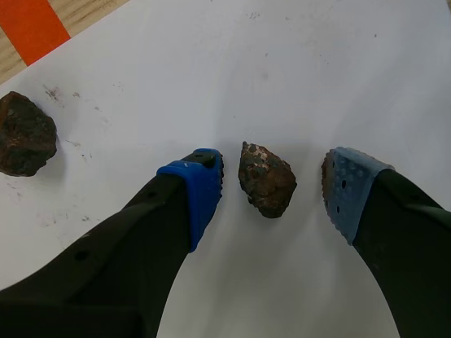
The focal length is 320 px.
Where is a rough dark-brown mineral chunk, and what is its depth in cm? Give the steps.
Position in the image: (18, 133)
Opposite edges: (18, 94), (18, 175)
Span in pixels = 175 - 94 = 81 px
Actual span ≈ 2.8 cm
Depth = focal length * actual span / span in pixels = 320 * 2.8 / 81 = 11.1 cm
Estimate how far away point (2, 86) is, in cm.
11.7
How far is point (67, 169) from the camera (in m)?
0.12
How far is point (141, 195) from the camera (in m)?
0.10
